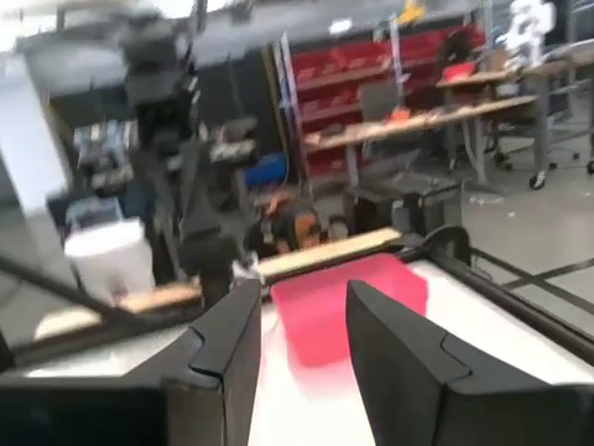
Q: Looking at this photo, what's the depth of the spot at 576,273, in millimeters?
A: 2142 millimeters
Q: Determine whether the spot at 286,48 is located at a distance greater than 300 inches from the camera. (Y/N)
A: N
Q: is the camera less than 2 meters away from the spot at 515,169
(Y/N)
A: N
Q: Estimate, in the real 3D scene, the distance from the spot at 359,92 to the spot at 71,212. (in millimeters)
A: 2727 millimeters
